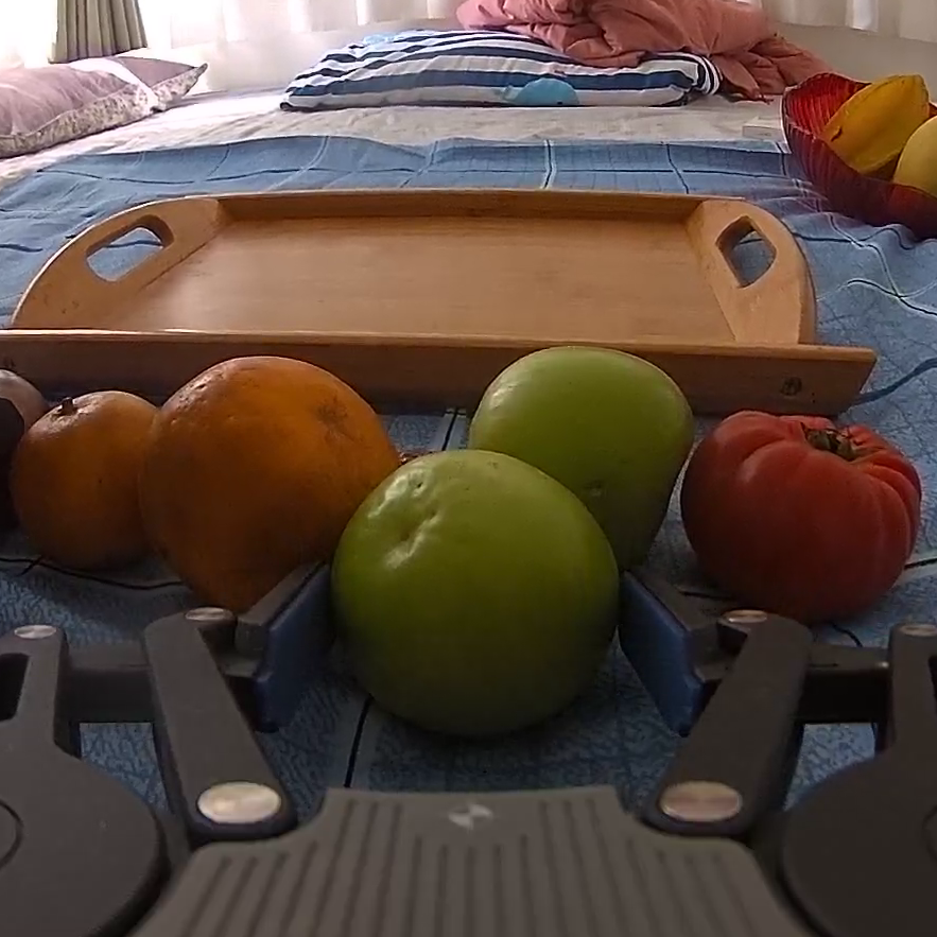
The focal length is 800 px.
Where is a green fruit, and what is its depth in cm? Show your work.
Pixel: (603, 420)
Endpoints: (510, 365), (671, 492)
Apparent size = √((671 − 510)² + (492 − 365)²) = 205 px
Actual size ≈ 5.1 cm
Depth = focal length × actual size / apparent size = 800 × 5.1 / 205 = 19.9 cm
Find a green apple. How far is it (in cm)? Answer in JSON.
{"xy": [473, 583], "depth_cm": 11.8}
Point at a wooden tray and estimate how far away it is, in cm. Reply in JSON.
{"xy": [415, 295], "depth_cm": 37.1}
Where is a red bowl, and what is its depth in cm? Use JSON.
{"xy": [810, 104], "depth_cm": 59.6}
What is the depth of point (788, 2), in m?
1.497
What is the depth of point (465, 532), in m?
0.122
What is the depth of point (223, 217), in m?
0.505
